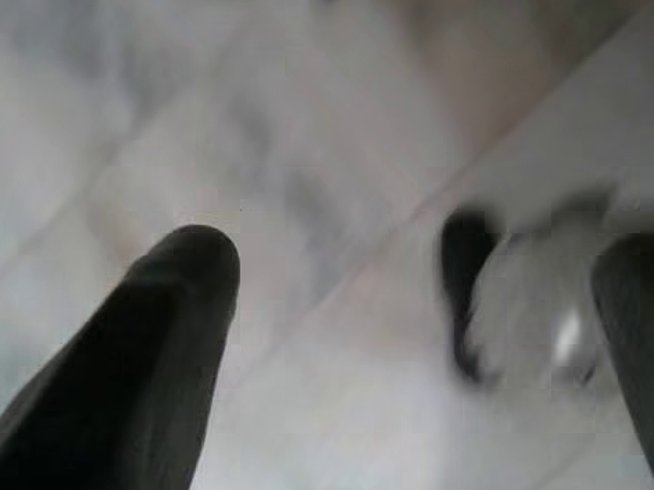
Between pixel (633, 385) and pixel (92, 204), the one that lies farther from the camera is pixel (92, 204).
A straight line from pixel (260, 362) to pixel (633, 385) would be 56.2 centimetres long.
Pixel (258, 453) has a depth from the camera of 62.7 centimetres.
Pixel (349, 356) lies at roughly 61.3 centimetres from the camera.
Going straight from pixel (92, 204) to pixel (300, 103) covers 25.4 centimetres.
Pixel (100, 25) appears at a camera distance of 65.1 centimetres.
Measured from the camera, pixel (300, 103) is 61.4 centimetres away.
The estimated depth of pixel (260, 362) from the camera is 62.5 centimetres.
